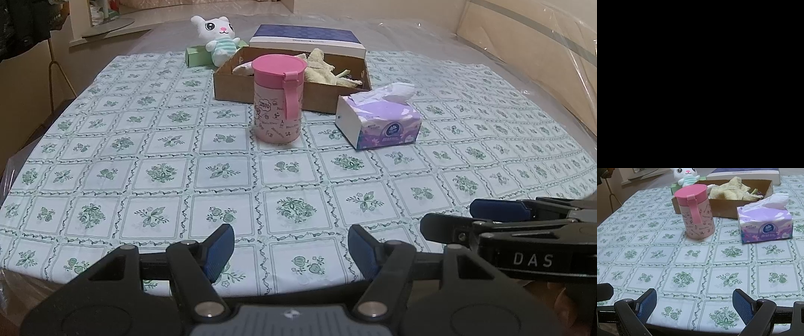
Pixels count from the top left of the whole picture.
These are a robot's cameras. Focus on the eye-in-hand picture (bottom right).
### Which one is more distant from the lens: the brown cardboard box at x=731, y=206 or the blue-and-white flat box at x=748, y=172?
Looks like the blue-and-white flat box.

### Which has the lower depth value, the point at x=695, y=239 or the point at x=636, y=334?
The point at x=636, y=334 is nearer the lens.

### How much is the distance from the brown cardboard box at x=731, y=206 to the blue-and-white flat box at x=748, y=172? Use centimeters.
Close to 35 centimetres.

